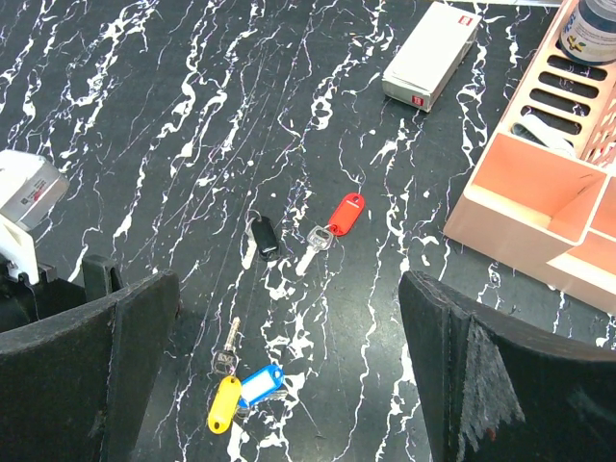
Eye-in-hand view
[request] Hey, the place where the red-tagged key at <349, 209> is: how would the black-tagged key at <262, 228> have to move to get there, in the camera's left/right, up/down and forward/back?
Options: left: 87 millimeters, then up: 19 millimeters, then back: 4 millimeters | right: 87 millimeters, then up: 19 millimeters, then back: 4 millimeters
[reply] right: 87 millimeters, then up: 19 millimeters, then back: 4 millimeters
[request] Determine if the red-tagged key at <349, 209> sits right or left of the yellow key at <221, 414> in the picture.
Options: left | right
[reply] right
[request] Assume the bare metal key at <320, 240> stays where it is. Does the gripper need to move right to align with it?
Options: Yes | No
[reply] Yes
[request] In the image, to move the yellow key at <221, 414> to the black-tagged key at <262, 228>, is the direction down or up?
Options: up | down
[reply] up
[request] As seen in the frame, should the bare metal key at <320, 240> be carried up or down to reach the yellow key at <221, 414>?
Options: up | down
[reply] down
